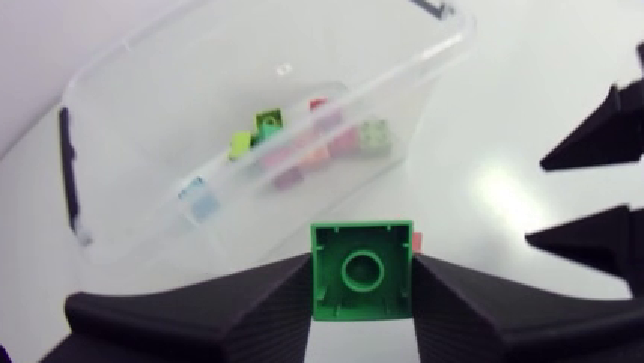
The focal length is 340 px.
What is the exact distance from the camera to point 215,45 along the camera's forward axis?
28.3 centimetres

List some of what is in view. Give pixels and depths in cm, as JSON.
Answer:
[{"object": "green brick", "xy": [363, 270], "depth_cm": 11.0}]

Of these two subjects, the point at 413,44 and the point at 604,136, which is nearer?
the point at 604,136

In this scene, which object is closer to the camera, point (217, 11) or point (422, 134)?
point (217, 11)

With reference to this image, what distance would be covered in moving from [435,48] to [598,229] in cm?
13.7

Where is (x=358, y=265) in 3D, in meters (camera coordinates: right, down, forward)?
(0.012, 0.028, 0.111)

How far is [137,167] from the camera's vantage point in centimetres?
28.9

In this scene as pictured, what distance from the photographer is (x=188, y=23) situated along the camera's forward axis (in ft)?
0.833

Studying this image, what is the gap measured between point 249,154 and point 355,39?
0.770ft

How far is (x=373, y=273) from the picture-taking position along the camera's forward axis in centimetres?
10.9

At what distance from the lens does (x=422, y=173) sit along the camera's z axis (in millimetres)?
336

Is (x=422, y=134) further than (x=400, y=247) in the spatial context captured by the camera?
Yes

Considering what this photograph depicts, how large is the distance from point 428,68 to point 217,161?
0.884 ft

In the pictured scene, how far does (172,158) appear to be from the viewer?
0.343 metres

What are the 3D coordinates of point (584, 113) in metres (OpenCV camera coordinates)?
(0.336, -0.086, 0.338)

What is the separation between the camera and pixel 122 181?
24.2 cm

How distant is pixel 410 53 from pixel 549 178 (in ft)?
0.679

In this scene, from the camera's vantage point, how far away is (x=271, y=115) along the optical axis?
36.5 centimetres
